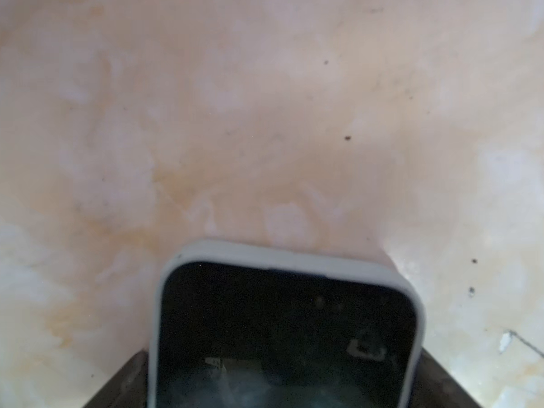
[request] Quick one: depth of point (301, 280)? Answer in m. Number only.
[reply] 0.077
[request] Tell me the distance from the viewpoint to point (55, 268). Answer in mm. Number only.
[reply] 93
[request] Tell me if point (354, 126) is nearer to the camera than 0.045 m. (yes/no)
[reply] No
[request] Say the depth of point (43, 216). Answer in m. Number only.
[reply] 0.089
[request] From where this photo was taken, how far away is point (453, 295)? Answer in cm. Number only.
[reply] 9.6
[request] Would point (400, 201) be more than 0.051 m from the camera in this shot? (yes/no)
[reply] Yes
